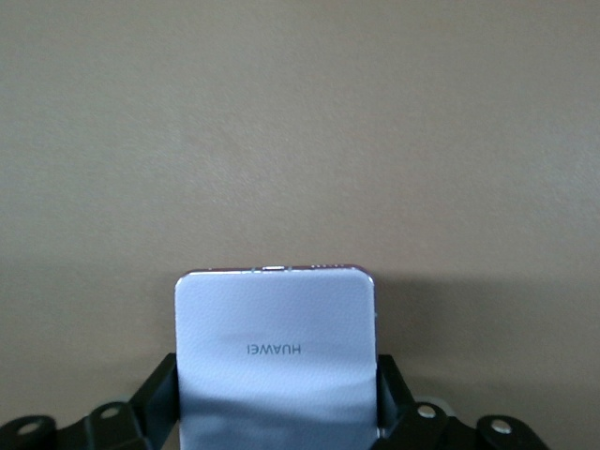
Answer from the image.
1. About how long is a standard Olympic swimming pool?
A standard Olympic swimming pool is 50 metres long.
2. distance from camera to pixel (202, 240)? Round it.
15 centimetres
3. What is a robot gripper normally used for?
It is normally used for grasping, holding and moving objects.
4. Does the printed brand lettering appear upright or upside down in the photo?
The lettering appears upside down.
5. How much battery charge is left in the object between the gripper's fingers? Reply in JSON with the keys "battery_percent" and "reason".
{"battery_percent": null, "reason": "The photo can't show how much charge is left."}
